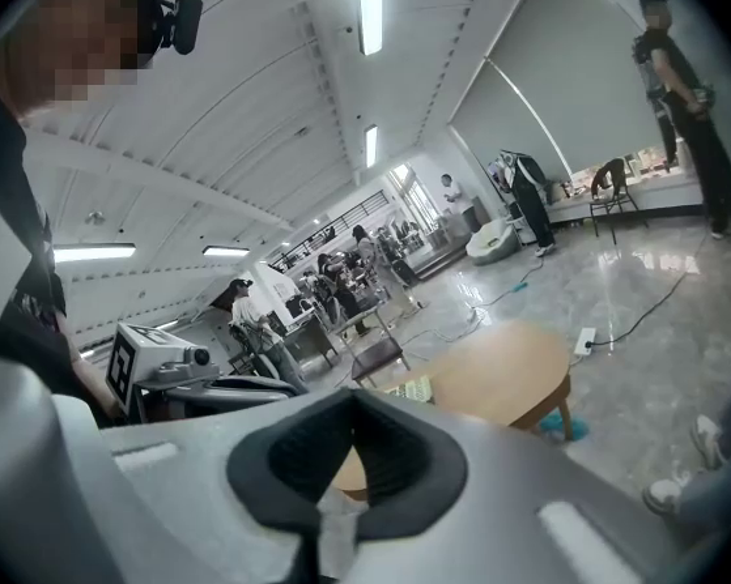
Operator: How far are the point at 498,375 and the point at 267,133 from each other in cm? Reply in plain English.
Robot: Looks like 288 cm.
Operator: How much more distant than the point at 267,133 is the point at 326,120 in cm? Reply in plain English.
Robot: Something like 34 cm.
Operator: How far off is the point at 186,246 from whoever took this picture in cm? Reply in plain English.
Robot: Looks like 250 cm.
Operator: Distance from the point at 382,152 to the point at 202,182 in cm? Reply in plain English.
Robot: They're about 358 cm apart.
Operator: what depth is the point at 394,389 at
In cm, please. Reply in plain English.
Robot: I'd say 81 cm.
